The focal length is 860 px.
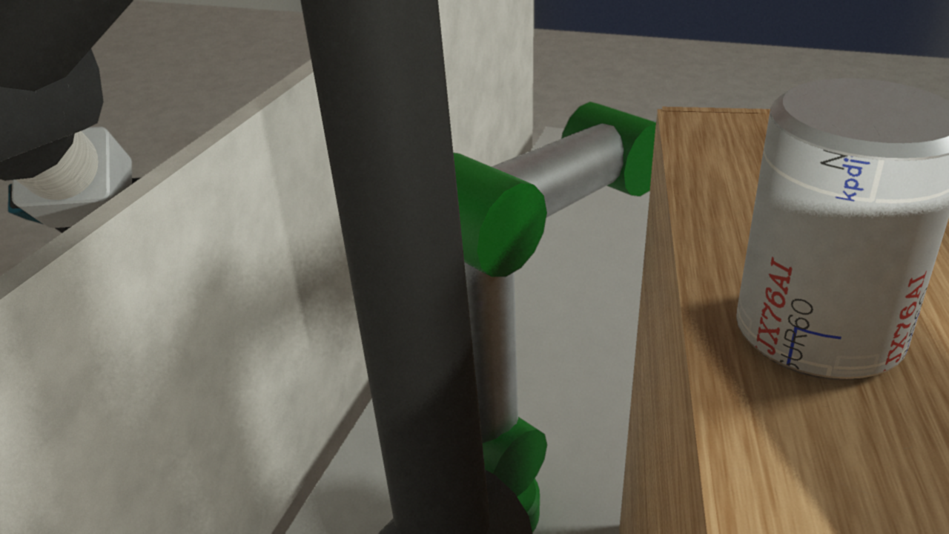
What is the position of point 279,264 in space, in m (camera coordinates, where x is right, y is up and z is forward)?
(-0.191, 0.003, 0.843)

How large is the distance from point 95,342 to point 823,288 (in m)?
0.489

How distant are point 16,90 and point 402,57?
21.5 centimetres

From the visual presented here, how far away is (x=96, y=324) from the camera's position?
608mm

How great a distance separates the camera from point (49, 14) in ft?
1.471

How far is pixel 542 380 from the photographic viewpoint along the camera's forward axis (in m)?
1.060

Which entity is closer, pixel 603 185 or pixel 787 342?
pixel 787 342

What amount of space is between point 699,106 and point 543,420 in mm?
3223

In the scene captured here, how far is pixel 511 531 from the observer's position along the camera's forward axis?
2.290ft

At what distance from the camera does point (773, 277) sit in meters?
0.358

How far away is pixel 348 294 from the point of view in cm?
100.8

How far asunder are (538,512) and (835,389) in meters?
0.542

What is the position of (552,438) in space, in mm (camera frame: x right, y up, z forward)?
(89, -195, 974)

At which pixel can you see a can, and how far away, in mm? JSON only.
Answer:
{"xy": [845, 225], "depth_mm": 326}

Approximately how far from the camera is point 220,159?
722 millimetres

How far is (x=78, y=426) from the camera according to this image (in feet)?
1.988

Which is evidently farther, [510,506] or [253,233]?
[253,233]

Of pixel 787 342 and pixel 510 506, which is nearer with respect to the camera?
pixel 787 342
